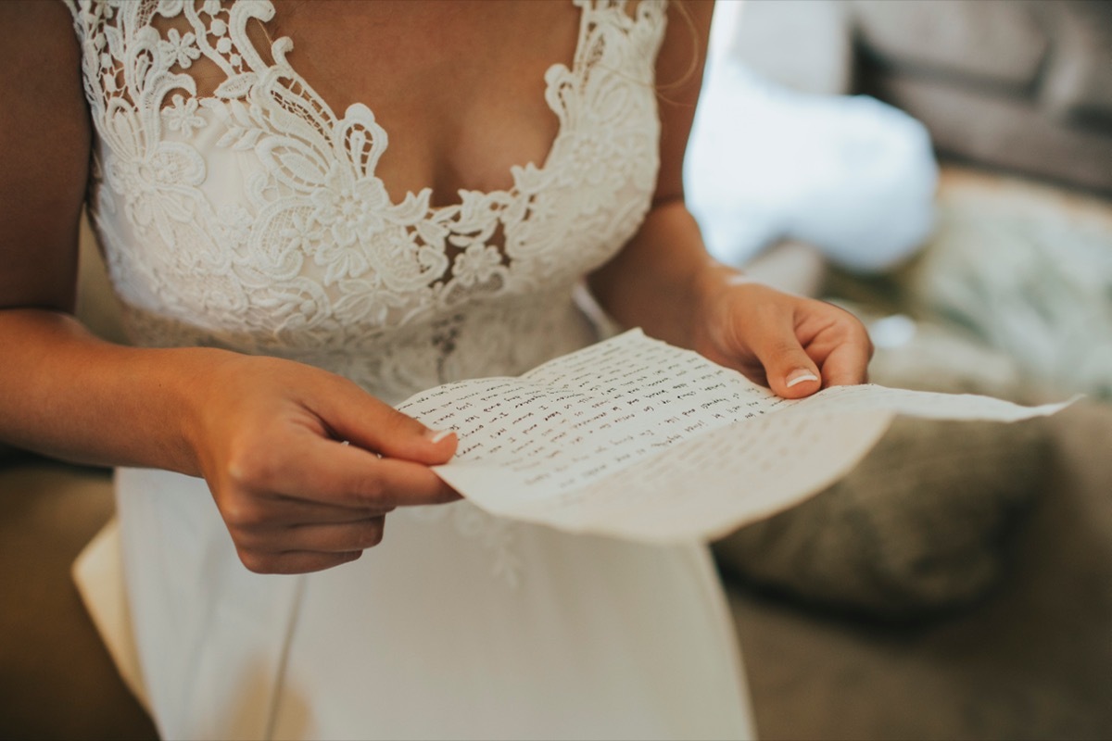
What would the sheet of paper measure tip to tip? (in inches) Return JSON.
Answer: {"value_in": 10.4}
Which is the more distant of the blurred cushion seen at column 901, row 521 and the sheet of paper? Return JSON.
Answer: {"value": "blurred cushion"}
